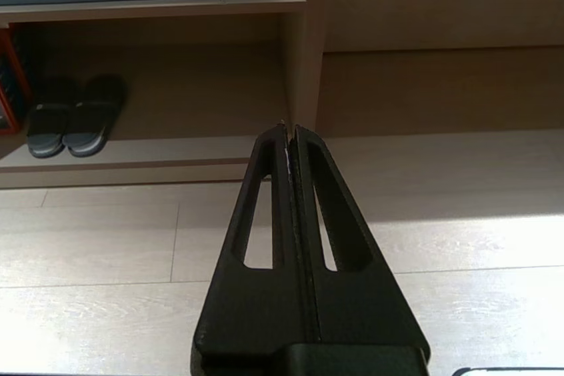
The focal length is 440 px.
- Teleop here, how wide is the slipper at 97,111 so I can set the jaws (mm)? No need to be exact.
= 104
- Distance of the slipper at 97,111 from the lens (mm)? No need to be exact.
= 1028
